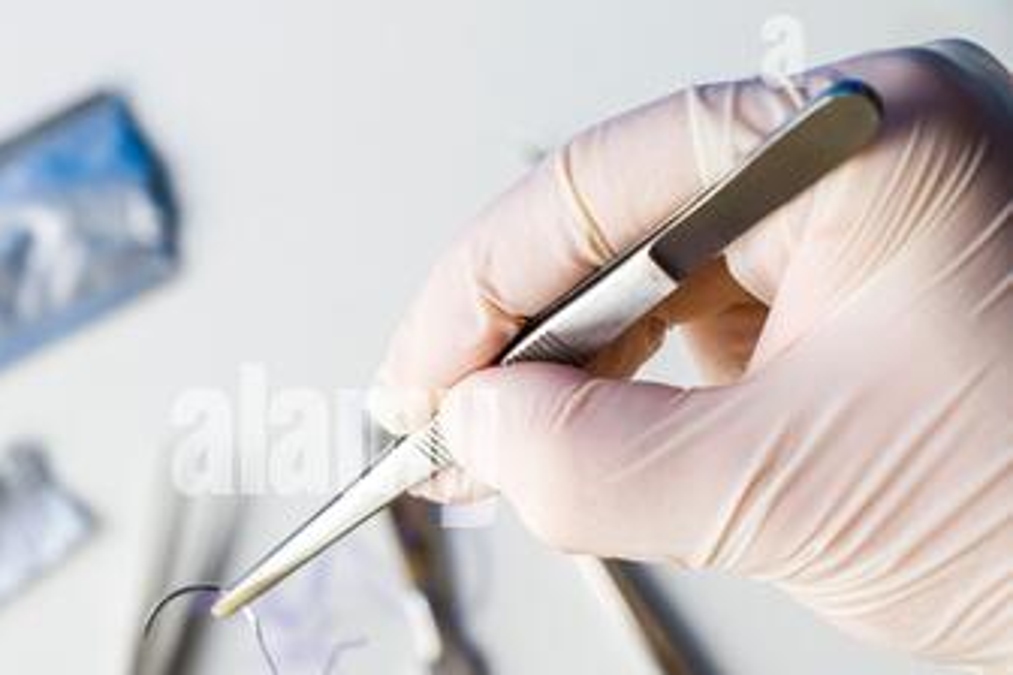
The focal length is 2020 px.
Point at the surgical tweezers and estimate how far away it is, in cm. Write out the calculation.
Position in the image: (604, 305)
Edge pixels: (212, 613), (875, 94)
Apparent size = √((875 - 212)² + (613 - 94)²) = 842 px
Actual size ≈ 12.4 cm
Distance = focal length · actual size / apparent size = 2020 · 12.4 / 842 = 29.7 cm
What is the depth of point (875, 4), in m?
0.441
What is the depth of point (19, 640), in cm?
44.0
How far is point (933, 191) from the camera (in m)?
0.320
